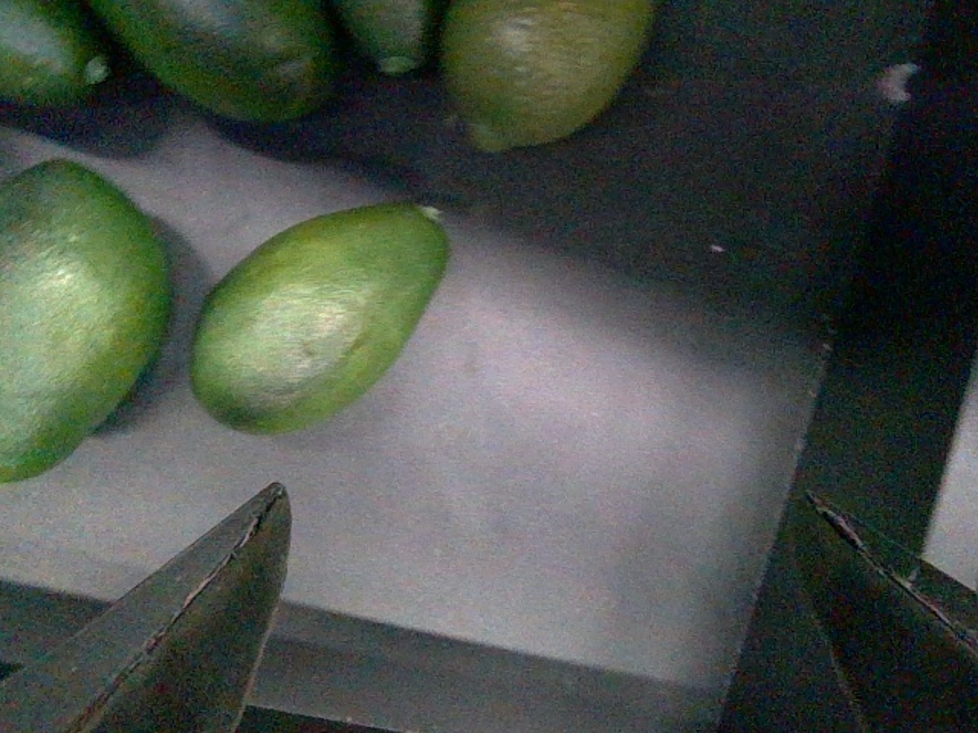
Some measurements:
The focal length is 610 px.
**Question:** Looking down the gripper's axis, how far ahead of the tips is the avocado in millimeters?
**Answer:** Roughly 74 mm.

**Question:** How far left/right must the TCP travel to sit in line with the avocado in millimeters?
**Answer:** 56 mm to the left.

